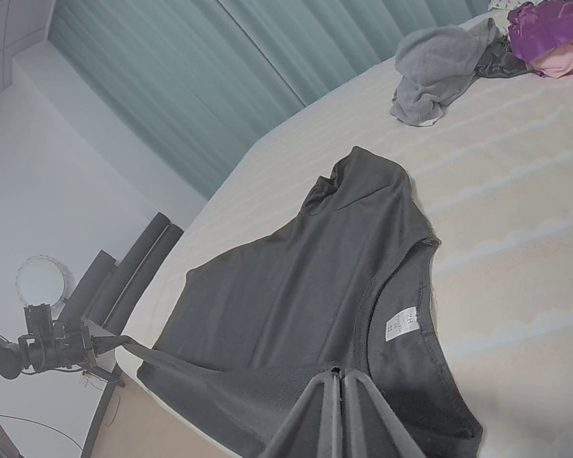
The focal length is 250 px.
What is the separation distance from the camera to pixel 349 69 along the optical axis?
1.40 metres

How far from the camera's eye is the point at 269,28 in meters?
1.36

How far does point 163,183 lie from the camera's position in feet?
8.44

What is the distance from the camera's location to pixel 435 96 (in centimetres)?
34.4

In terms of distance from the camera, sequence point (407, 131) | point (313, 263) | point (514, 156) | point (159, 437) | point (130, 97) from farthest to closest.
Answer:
point (130, 97) → point (159, 437) → point (407, 131) → point (313, 263) → point (514, 156)

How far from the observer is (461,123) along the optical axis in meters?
0.30

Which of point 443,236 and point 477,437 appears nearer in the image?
point 477,437

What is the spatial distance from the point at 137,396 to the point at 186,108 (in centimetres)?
227.4

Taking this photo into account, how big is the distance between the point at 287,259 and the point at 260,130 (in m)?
1.82

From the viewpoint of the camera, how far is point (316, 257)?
0.32 metres

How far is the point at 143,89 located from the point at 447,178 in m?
2.59

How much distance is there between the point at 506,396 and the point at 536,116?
1.061 feet

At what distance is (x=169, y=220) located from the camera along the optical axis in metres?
2.53

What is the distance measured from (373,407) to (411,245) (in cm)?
18.1

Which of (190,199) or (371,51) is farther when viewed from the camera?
(190,199)

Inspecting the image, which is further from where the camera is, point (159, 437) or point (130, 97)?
point (130, 97)

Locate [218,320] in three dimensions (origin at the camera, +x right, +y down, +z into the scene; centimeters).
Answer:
(-11.3, 14.5, 39.2)

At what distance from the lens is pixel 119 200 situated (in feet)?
7.42

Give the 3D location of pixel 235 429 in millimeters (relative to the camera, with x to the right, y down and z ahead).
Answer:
(-60, 200, 210)

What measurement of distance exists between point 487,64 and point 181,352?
0.77m

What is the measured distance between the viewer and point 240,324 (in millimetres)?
340

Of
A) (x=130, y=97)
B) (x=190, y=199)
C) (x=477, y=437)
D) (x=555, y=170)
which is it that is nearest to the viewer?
(x=477, y=437)

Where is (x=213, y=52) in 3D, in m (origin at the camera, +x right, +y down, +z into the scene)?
(-0.558, -1.247, 1.595)
